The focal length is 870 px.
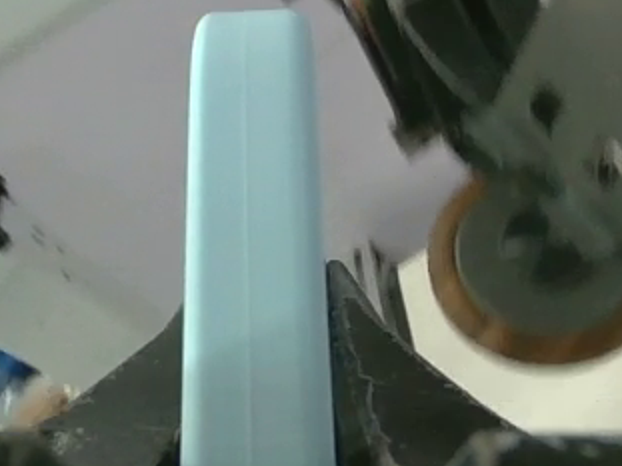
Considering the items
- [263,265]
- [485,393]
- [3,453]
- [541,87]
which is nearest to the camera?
[3,453]

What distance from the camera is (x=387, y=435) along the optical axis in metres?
0.08

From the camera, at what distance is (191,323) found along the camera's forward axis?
0.277 ft

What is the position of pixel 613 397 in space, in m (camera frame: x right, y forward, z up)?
(0.189, 0.554, -0.102)

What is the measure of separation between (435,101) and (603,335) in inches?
4.31

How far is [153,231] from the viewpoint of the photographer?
81.0 cm

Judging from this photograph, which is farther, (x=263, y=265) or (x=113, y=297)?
(x=113, y=297)

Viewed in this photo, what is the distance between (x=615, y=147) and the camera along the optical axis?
29.2 cm

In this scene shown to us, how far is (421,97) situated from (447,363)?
357 mm

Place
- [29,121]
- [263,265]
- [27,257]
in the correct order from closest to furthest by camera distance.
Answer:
[263,265] → [27,257] → [29,121]

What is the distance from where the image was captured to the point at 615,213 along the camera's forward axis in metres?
0.32

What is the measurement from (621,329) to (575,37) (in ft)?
0.39

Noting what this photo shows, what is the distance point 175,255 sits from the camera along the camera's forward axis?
827 millimetres

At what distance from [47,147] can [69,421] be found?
2.325ft

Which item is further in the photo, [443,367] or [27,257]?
[443,367]

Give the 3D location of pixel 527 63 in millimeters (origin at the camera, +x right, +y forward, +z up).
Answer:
(75, 299, 59)

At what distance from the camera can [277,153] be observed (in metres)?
0.09

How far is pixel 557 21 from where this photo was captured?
0.925 ft

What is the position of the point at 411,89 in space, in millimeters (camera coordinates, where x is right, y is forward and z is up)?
(40, 342, 57)

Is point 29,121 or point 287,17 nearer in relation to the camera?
point 287,17

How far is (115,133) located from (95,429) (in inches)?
27.29

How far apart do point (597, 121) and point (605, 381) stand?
0.32 meters

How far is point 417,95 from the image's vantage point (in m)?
0.34
